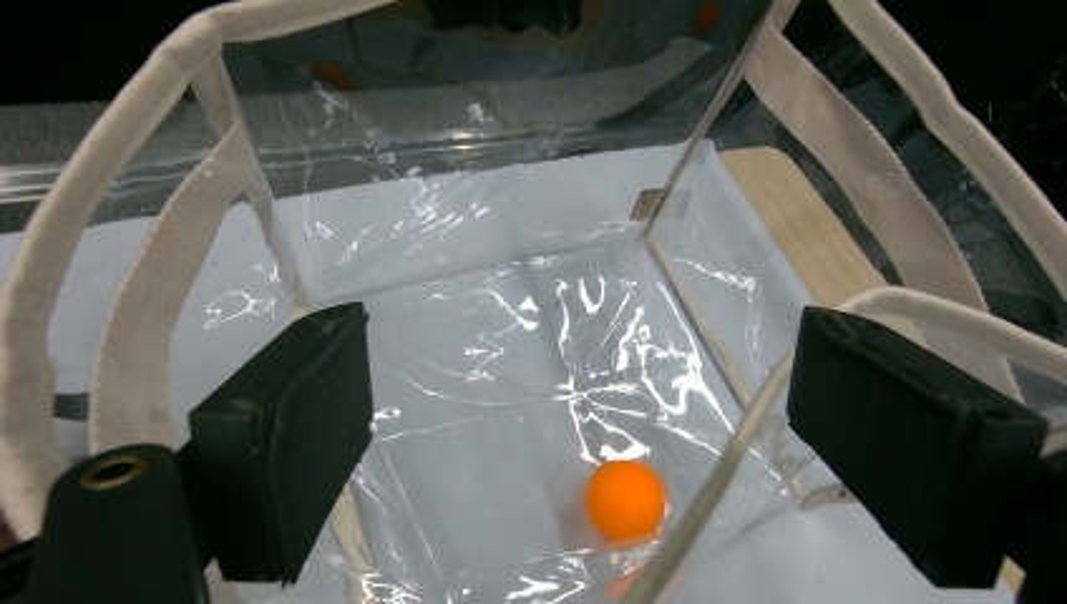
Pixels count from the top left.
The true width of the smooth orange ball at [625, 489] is 3.9 centimeters.
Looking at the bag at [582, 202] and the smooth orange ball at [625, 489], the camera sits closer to the smooth orange ball.
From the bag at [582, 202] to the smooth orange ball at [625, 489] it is 21.2 centimeters.
